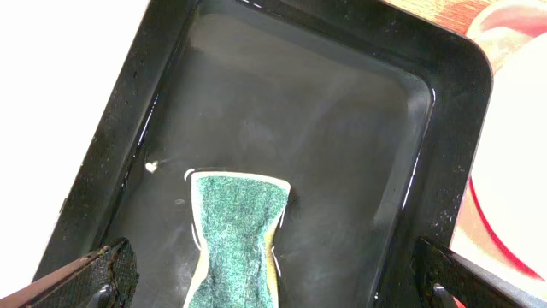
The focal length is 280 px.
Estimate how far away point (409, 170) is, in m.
0.186
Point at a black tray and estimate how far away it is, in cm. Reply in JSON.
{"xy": [323, 93], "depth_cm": 18.2}
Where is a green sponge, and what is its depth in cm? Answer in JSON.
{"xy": [238, 199], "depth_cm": 14.6}
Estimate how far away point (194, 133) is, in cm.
17.0
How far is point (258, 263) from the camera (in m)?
0.146
